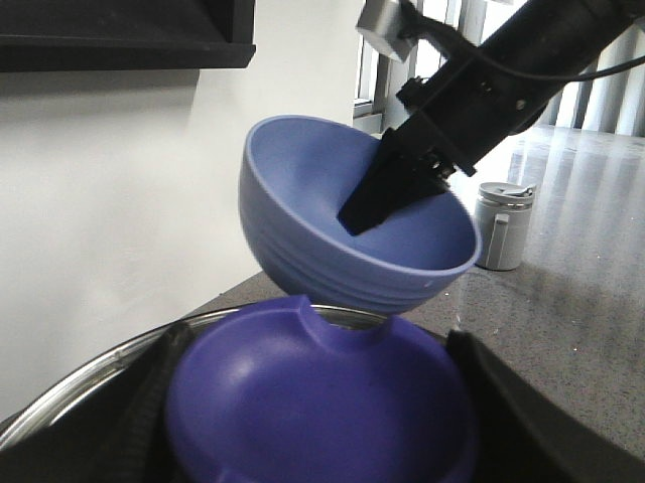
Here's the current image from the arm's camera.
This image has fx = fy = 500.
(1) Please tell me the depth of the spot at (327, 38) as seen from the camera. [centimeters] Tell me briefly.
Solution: The spot at (327, 38) lies at roughly 71.5 centimeters from the camera.
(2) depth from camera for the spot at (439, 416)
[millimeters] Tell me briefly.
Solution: Seen from the camera, the spot at (439, 416) lies at a depth of 85 millimeters.
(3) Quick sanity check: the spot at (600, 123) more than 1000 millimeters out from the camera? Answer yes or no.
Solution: yes
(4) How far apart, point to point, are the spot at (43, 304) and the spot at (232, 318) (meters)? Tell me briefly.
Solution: The distance of the spot at (43, 304) from the spot at (232, 318) is about 0.405 meters.
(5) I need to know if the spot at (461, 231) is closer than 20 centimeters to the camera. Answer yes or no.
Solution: no
